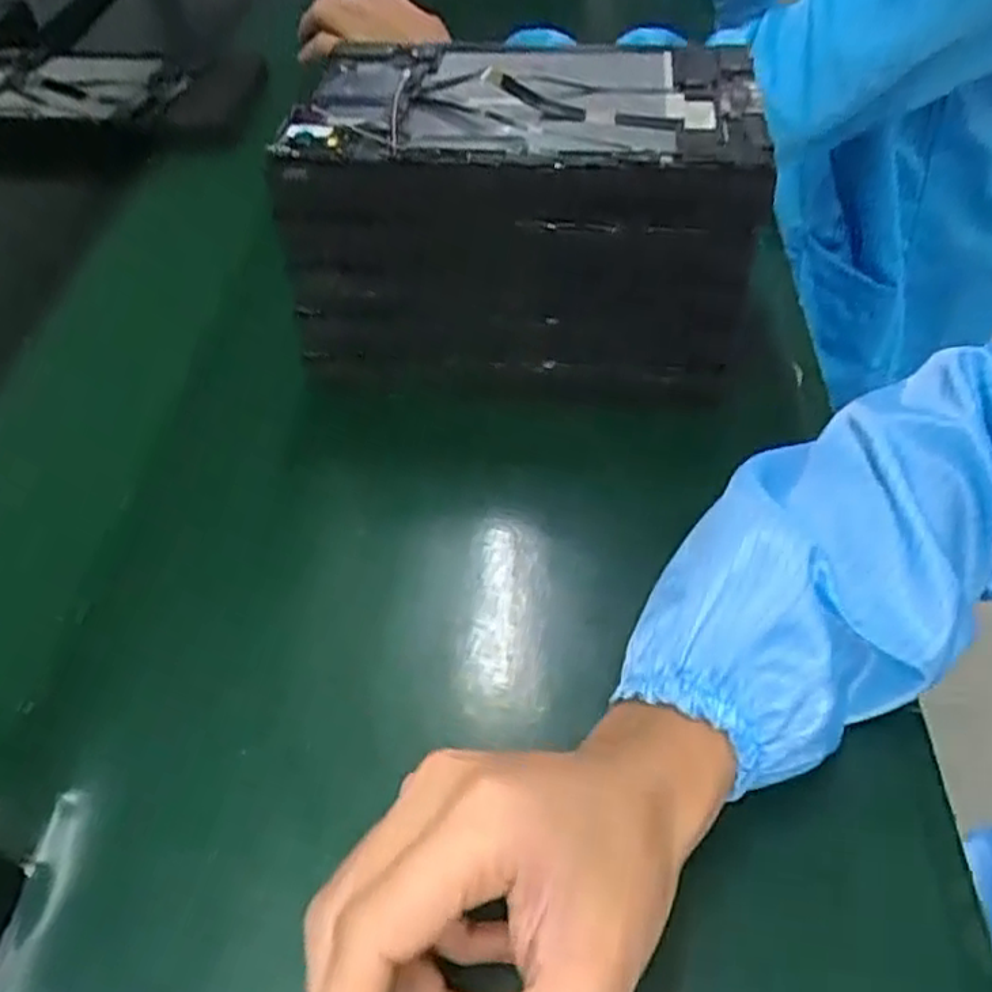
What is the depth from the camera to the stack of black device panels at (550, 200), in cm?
48.9
